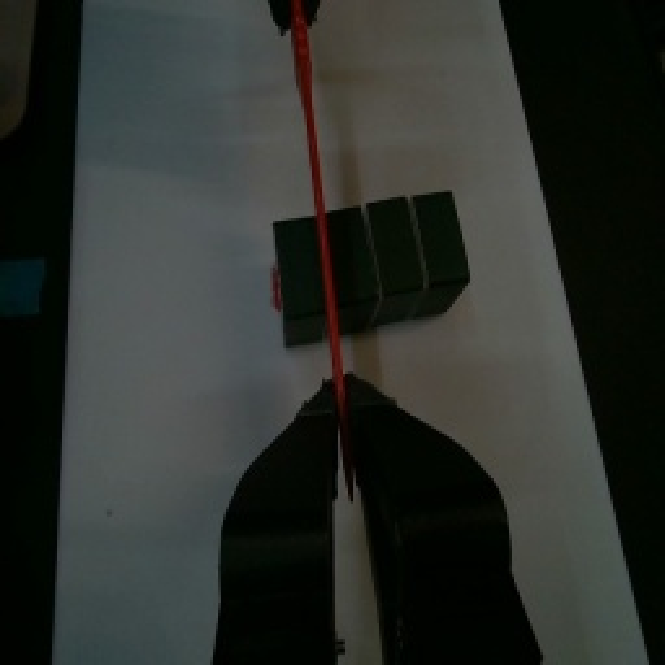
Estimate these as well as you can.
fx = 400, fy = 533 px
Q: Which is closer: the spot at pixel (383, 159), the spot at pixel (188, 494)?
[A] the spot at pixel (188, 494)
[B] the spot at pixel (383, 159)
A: A
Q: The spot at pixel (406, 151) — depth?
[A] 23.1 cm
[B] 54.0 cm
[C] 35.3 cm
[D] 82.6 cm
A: A
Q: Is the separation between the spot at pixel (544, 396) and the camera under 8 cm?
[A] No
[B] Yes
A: A
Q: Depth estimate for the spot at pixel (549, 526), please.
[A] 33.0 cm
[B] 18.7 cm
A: B
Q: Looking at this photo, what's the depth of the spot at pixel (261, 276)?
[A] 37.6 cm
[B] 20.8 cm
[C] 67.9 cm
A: B
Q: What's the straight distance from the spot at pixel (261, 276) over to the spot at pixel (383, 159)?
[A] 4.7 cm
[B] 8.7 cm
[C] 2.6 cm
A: B
